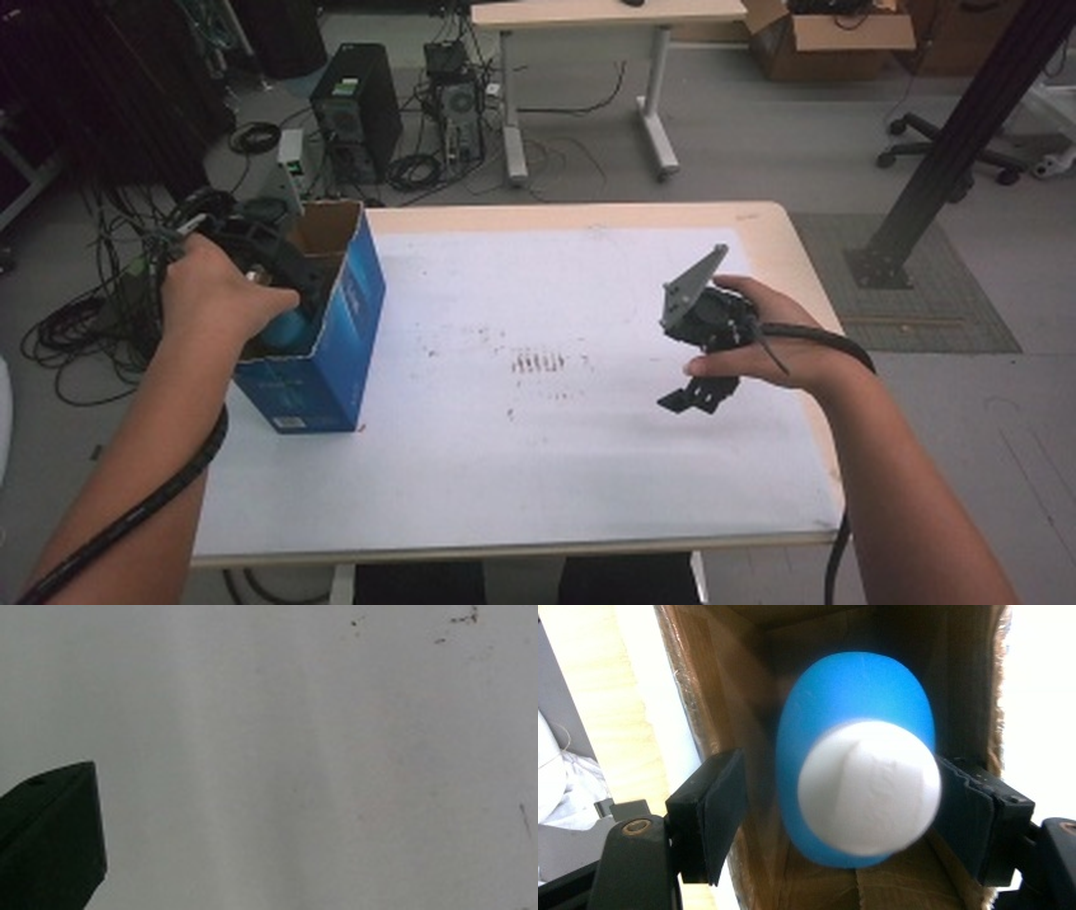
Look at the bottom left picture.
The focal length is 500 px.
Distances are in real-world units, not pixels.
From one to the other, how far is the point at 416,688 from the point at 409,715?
13mm

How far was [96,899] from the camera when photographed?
0.706 feet

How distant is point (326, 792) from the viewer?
0.722 ft

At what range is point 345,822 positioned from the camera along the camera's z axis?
21.8cm

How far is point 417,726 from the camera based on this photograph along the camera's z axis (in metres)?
0.22

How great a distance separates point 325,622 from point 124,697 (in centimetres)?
9.9

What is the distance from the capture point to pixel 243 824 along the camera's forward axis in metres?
0.22

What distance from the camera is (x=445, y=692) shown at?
226mm

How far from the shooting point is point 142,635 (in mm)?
232

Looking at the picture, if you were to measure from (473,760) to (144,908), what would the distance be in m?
0.16

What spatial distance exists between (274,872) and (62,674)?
132mm

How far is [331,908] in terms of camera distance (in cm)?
21.3

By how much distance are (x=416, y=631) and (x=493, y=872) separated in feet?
0.38

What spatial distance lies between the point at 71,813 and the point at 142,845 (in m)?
0.14

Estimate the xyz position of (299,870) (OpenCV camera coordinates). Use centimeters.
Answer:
(1.4, 4.9, 21.6)

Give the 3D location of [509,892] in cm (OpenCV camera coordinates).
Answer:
(10.5, 5.9, 21.3)

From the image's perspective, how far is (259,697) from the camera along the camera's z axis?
0.744 feet

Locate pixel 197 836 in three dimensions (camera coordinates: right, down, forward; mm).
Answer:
(-31, 34, 218)
